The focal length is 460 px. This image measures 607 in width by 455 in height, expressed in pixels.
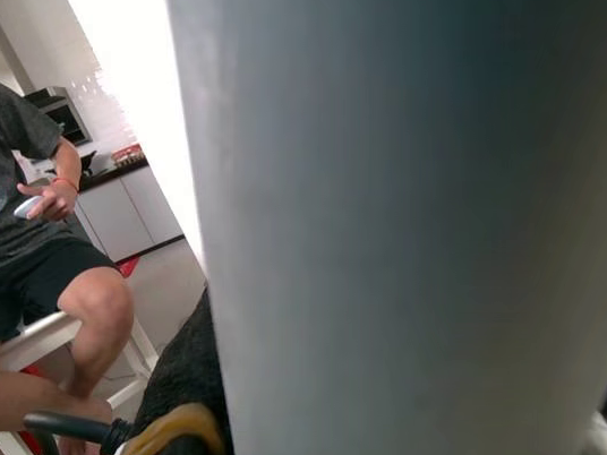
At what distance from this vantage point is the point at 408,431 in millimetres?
61

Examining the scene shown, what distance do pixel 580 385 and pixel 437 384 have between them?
0.80 inches

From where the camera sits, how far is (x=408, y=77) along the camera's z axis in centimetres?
4.2

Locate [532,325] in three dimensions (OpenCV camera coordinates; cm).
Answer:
(2.7, 1.1, 5.3)

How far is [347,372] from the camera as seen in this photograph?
58 mm

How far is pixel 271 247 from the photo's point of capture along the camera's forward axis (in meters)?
0.055

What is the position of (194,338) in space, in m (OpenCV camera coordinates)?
(-0.017, 0.018, 0.073)

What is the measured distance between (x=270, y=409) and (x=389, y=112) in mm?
44

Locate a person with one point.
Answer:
(16, 225)

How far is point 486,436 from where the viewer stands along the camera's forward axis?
6.1cm

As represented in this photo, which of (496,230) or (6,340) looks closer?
(496,230)

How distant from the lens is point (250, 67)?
0.156 ft

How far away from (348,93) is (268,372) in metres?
0.038

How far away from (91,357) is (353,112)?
109.0 centimetres

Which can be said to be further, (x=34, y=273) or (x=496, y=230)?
(x=34, y=273)

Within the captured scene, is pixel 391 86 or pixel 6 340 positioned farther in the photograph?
pixel 6 340

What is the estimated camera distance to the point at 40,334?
974 mm

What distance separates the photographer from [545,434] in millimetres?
62
